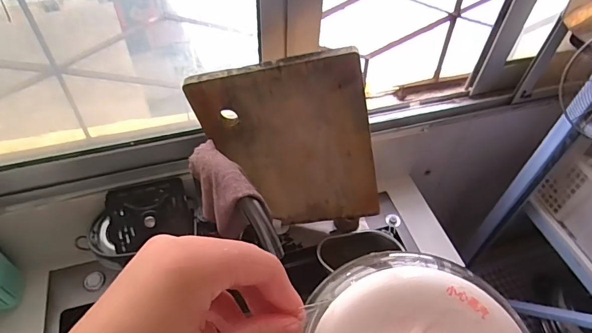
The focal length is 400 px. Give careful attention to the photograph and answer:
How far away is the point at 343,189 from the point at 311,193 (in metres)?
0.060

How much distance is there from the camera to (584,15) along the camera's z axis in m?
0.782

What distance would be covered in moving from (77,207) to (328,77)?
490mm

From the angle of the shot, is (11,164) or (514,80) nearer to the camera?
(11,164)

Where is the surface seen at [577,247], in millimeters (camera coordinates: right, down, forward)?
(574, 165, 814)

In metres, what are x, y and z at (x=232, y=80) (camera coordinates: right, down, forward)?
(-0.089, -0.119, 0.555)

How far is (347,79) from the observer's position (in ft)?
1.785

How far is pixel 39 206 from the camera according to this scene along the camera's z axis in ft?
2.143

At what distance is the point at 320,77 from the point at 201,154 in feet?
0.618

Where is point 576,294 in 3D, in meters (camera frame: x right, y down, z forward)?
(0.662, 0.303, 0.943)

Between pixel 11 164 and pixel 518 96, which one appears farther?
pixel 518 96

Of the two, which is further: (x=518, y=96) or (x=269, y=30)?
(x=518, y=96)

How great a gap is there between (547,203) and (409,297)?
0.837 meters

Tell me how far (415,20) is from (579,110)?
33.9 centimetres

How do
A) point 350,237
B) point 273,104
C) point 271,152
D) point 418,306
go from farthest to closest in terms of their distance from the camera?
point 350,237
point 271,152
point 273,104
point 418,306

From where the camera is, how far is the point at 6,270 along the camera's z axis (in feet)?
2.162

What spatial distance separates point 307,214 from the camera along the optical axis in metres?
0.767

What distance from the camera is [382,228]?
2.654 feet

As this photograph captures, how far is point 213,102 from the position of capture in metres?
0.581

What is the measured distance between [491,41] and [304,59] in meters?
0.442

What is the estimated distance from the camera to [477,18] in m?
0.791

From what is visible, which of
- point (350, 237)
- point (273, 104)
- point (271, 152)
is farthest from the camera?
point (350, 237)

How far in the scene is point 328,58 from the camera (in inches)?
20.55
